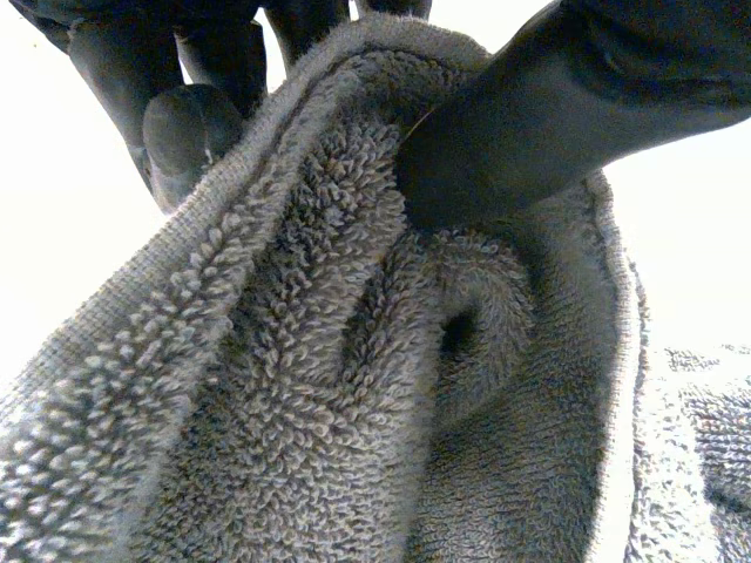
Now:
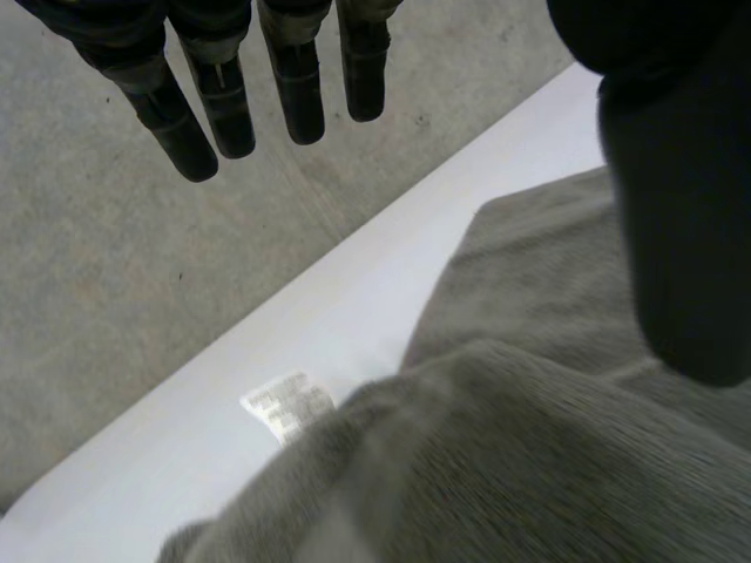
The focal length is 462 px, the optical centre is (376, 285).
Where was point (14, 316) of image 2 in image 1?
out of view
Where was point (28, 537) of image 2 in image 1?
out of view
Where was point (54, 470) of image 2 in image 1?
out of view
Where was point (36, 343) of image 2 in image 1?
out of view
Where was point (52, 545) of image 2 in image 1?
out of view
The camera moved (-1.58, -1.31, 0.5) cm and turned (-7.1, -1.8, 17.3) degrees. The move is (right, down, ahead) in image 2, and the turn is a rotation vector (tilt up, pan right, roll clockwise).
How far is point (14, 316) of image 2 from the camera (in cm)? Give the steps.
Match in image 1: out of view, so can't triangulate
Depth by eye: about 55.0 cm
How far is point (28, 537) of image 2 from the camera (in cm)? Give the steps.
Match in image 1: out of view, so can't triangulate
Depth by eye: about 47.5 cm
